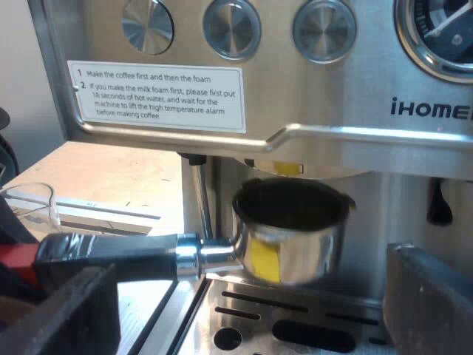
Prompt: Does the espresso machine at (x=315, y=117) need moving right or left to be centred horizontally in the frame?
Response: left

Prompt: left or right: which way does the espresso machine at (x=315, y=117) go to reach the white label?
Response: left

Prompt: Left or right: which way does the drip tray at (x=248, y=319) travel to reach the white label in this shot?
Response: left

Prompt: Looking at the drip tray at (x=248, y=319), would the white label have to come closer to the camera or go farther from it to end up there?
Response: farther

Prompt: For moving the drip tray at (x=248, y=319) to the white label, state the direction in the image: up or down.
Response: up

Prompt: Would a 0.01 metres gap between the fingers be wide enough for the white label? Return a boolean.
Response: False

